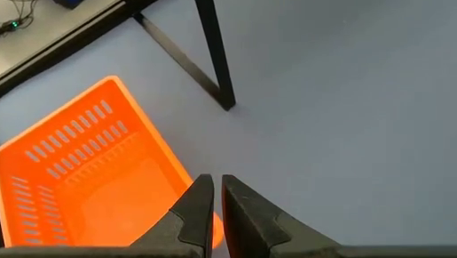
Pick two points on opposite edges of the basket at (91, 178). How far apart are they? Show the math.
True size ≈ 11.3 cm
Edges: (3, 236), (159, 133)
Apparent size = √((159 - 3)² + (236 - 133)²) = 187 px
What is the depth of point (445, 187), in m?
0.175
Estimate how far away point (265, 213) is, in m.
0.072
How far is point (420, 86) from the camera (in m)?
0.213
